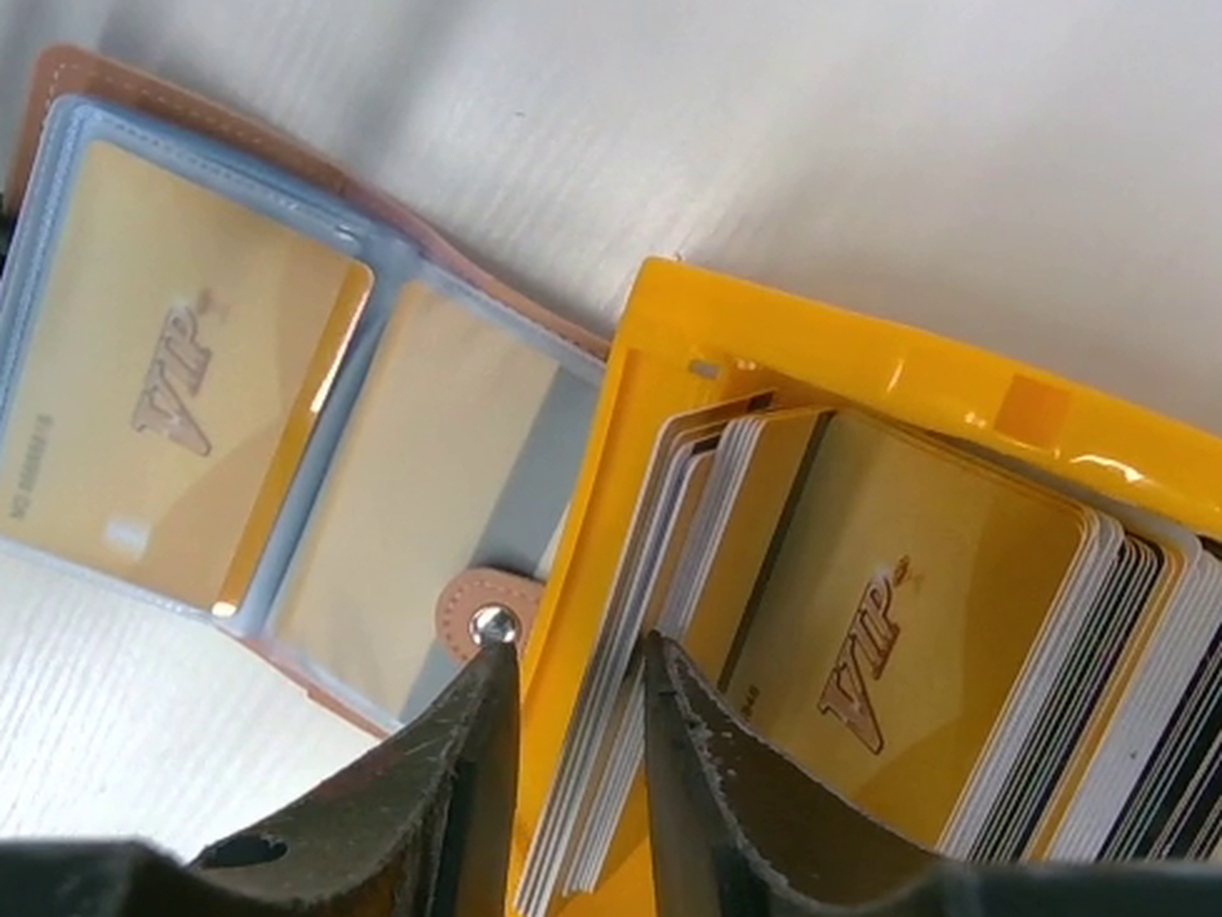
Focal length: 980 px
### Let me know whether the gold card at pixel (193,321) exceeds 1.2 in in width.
yes

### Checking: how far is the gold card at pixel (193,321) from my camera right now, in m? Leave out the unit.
0.189

